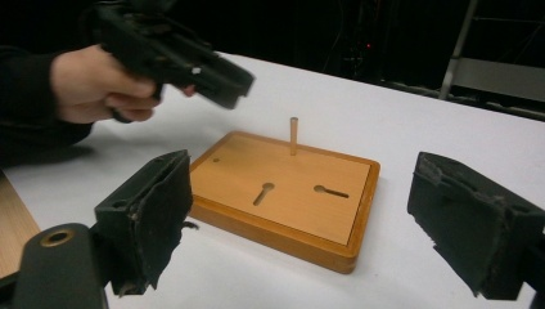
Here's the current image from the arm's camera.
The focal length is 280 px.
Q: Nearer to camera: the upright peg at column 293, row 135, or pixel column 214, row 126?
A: upright peg at column 293, row 135
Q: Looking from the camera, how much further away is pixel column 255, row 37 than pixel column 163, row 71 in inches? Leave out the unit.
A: 67.1
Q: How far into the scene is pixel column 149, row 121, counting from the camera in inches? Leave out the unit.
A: 16.1
